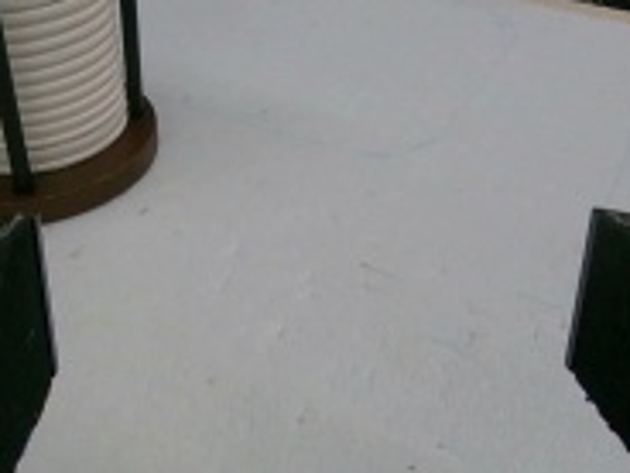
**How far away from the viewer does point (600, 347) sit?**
around 11.0 cm

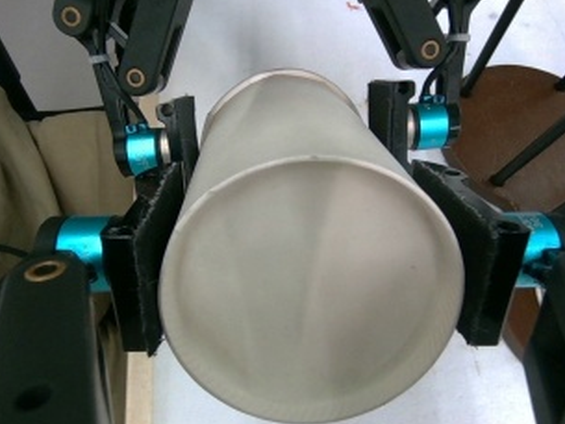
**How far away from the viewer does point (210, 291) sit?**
around 7.3 cm

